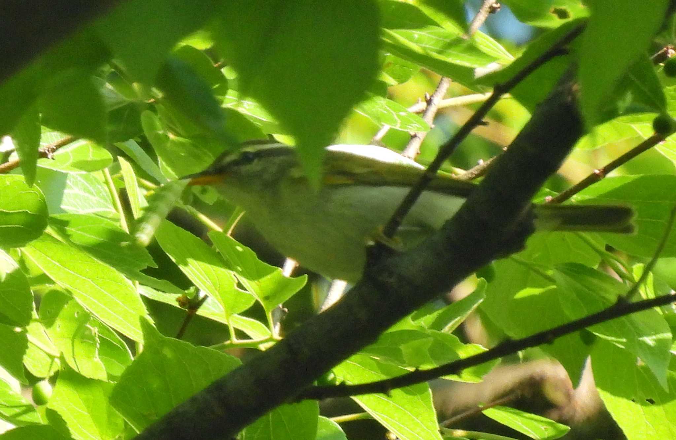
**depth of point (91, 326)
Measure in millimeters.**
around 287 millimeters

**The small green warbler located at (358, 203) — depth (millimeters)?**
around 312 millimeters

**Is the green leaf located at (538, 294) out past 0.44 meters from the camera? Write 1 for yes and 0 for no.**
0

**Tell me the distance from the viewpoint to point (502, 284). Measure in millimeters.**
around 305 millimeters

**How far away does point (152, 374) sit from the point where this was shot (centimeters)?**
around 26.3 centimeters

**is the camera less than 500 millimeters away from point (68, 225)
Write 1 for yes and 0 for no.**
1

